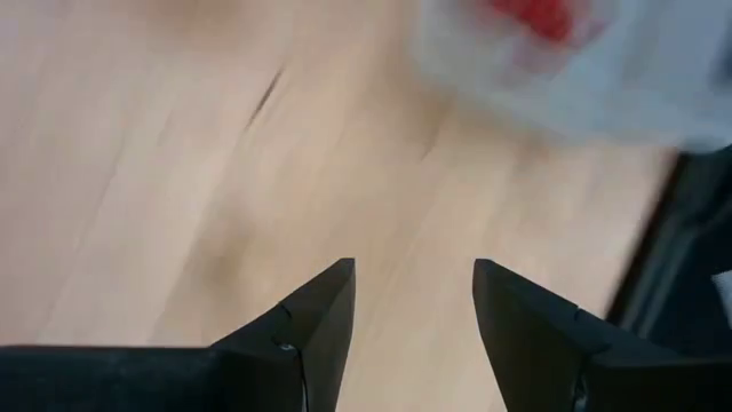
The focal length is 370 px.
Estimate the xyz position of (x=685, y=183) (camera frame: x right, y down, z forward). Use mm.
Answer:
(192, -16, 223)

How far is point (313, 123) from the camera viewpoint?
189mm

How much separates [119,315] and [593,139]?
0.27 m

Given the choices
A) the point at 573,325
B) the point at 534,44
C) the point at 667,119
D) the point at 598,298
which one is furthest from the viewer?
the point at 598,298

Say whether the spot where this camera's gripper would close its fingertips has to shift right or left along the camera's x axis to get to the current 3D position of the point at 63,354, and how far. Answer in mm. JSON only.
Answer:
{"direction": "left", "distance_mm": 39}

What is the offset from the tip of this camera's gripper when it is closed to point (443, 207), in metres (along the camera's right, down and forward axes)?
(0.030, -0.020, 0.093)

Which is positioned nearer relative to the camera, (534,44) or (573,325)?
(573,325)

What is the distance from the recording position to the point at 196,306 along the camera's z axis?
187 mm

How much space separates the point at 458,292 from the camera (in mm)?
94

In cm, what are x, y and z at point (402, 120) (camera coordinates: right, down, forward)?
(1.7, -4.7, 19.6)

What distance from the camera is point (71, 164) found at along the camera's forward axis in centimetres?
17.4

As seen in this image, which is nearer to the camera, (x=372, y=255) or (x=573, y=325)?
(x=573, y=325)

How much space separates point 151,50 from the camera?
0.576ft

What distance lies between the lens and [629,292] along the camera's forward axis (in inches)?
8.77

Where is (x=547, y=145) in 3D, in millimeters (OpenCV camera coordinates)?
(101, -36, 209)

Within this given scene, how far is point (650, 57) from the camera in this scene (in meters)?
0.20

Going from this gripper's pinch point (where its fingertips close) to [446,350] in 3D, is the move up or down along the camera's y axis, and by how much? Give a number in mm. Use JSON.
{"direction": "down", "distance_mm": 61}

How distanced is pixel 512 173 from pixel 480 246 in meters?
0.04

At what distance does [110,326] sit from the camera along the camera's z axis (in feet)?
0.60

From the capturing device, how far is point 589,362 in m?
0.05

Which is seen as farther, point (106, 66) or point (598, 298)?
point (598, 298)

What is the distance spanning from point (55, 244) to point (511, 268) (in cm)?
23.5

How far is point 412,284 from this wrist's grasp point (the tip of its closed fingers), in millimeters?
97

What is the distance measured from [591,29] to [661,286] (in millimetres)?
158

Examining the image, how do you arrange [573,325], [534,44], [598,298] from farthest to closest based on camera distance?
[598,298] → [534,44] → [573,325]

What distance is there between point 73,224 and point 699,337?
1.181 ft

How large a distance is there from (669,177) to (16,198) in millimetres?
351
